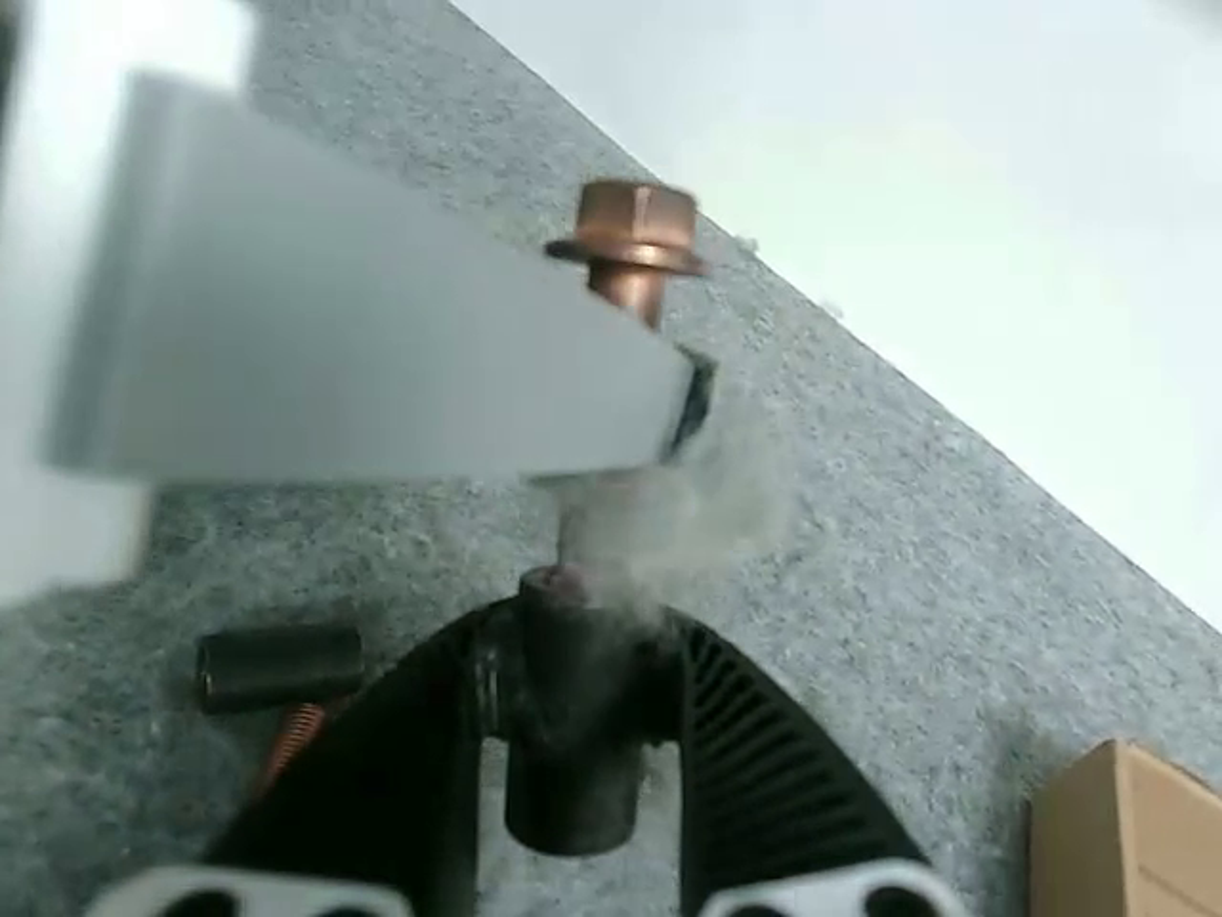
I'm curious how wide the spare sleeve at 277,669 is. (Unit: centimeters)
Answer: about 1.8 cm
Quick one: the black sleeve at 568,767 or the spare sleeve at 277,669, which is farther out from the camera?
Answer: the spare sleeve
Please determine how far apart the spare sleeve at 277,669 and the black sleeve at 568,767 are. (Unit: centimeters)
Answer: about 11.5 cm
